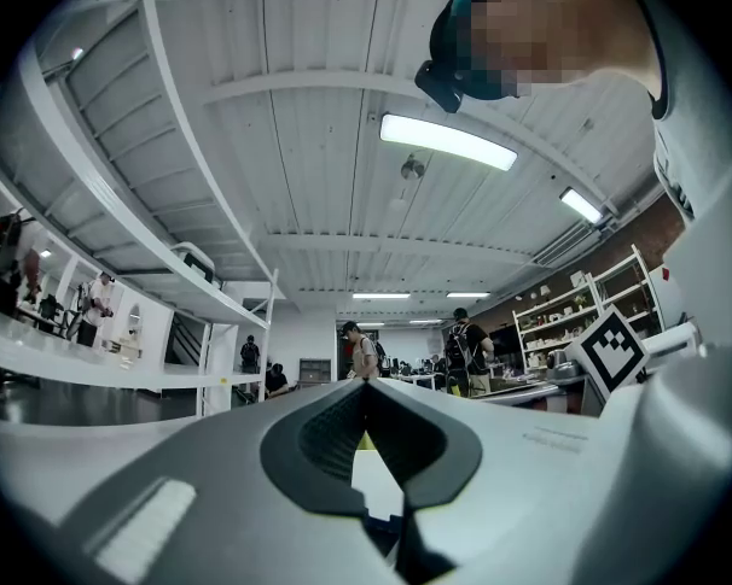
Seen from the camera, the surface at <236, 198> lies at a depth of 1.56m.
Measured from the camera, the surface at <360, 263> is 3.17m away.
The distance of the surface at <313, 367> from the surface at <378, 140> is about 4.72m.
